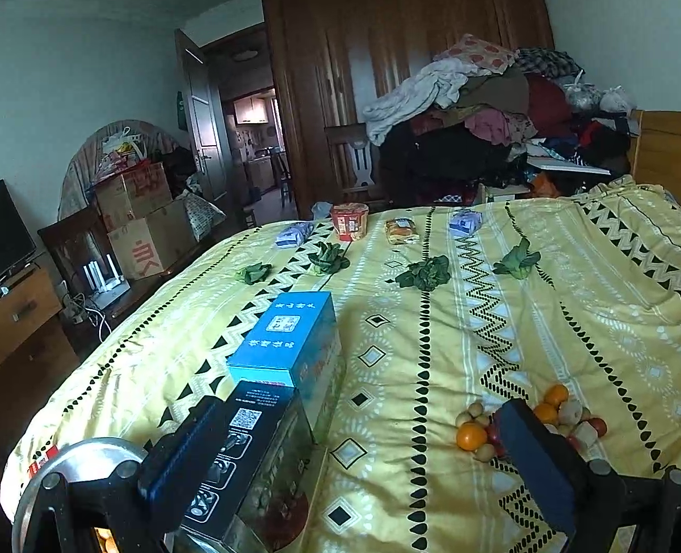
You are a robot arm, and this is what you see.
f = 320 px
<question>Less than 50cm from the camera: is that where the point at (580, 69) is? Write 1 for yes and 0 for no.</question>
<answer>0</answer>
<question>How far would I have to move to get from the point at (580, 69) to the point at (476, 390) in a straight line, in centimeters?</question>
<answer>190.3cm</answer>
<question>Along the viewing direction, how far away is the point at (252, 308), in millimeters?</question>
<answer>753mm</answer>
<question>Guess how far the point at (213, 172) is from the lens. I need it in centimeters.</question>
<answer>235.3cm</answer>
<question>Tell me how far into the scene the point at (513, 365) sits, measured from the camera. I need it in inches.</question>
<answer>17.3in</answer>
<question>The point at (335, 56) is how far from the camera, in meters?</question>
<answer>1.756m</answer>
